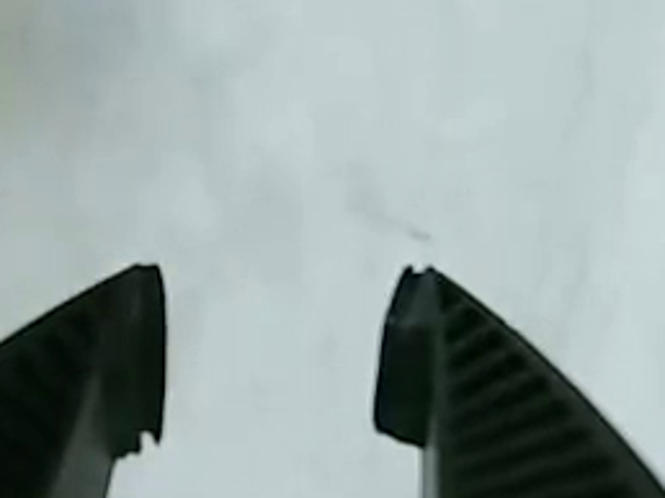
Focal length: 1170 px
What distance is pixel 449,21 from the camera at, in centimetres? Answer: 18.1cm
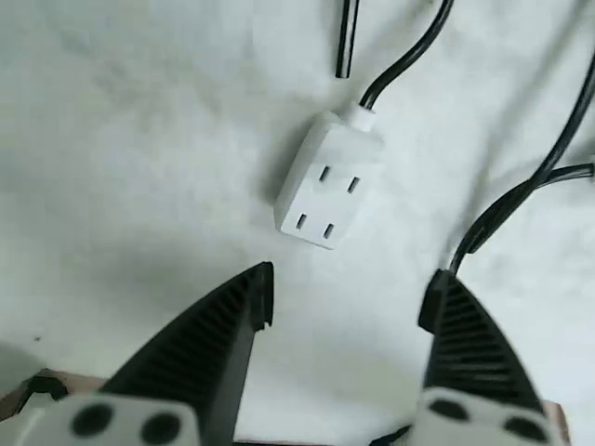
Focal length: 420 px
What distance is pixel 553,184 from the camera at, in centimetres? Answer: 18.0cm
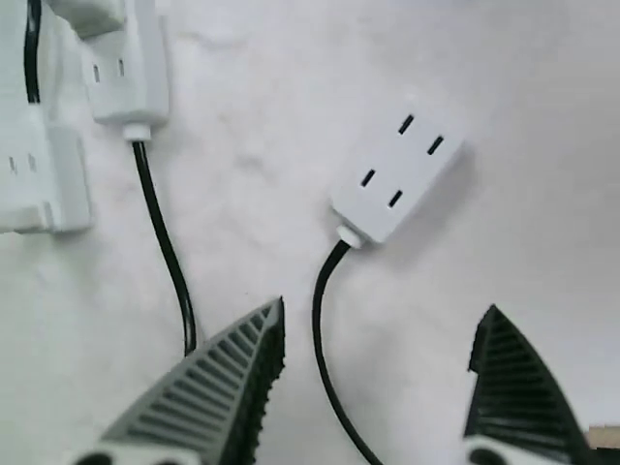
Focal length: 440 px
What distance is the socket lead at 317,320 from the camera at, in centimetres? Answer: 17.0cm
